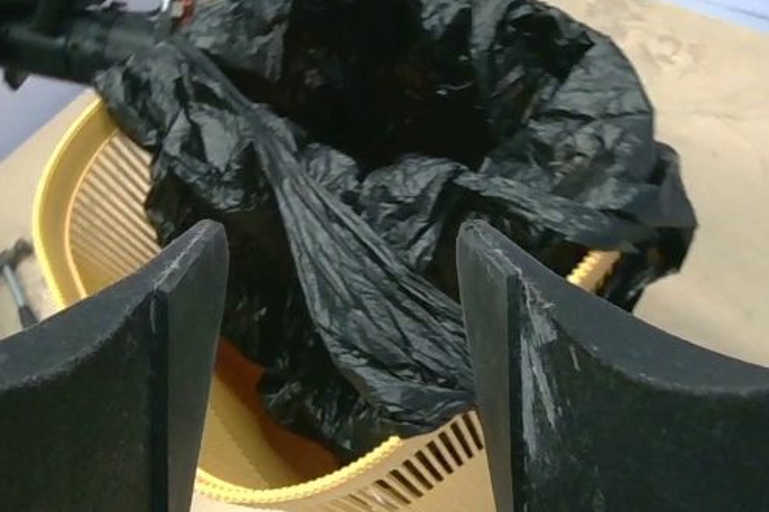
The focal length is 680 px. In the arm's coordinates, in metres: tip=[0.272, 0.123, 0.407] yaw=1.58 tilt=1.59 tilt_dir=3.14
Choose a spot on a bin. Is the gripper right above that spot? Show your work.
Bin: at (421, 481)
Spot straight below the gripper: (419, 425)
Offset right in the image ≈ -0.012 m
Offset up in the image ≈ 0.005 m, after correcting for the viewing angle (in raw pixels, the point is below the landing spot)
Image right, in the arm's axes = (cos(yaw), sin(yaw)) = (cos(1.58), sin(1.58)) = (-0.009, 1.000)
Image up, in the arm's axes = (-sin(yaw), cos(yaw)) = (-1.000, -0.009)
Move = offset right × image right + offset up × image up = -0.012 × (-0.009, 1.000) + 0.005 × (-1.000, -0.009) = (-0.005, -0.012) m
Goal = tip + move = (0.272, 0.123) + (-0.005, -0.012) = (0.267, 0.111) m
Length of the move = √((-0.005)² + (-0.012)²) = 0.013 m
Lined up (within 0.02 m)? 0.013 < 0.02, so yes
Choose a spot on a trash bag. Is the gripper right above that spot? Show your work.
Trash bag: at (375, 103)
Spot straight below the gripper: (419, 425)
Offset right in the image ≈ -0.020 m
Offset up in the image ≈ 0.214 m
Image right, in the arm's axes = (cos(yaw), sin(yaw)) = (cos(1.58), sin(1.58)) = (-0.009, 1.000)
Image up, in the arm's axes = (-sin(yaw), cos(yaw)) = (-1.000, -0.009)
Move = offset right × image right + offset up × image up = -0.020 × (-0.009, 1.000) + 0.214 × (-1.000, -0.009) = (-0.214, -0.022) m
Goal = tip + move = (0.272, 0.123) + (-0.214, -0.022) = (0.058, 0.101) m
Length of the move = √((-0.214)² + (-0.022)²) = 0.215 m
Lined up (within 0.02 m)? 0.215 ≥ 0.02, so no
